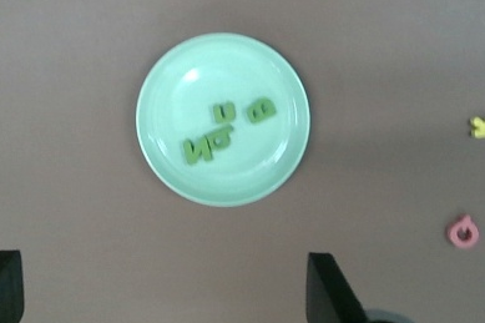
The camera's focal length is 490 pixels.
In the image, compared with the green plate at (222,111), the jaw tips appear lower.
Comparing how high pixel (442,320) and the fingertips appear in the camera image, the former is lower.
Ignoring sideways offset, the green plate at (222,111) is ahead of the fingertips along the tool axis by 41.6 cm.
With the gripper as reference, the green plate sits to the right.
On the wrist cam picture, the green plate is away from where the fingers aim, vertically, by 0.9 cm up.
